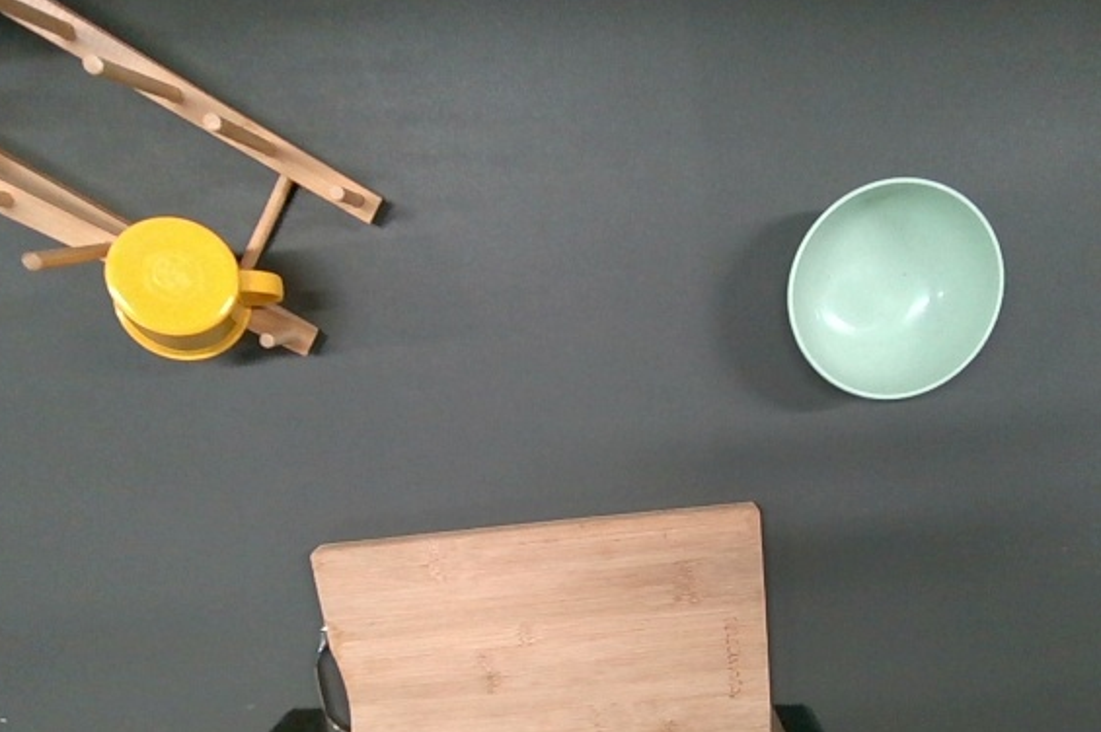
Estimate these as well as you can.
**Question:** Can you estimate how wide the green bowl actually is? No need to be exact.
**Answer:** about 134 mm

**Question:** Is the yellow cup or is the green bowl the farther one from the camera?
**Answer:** the green bowl

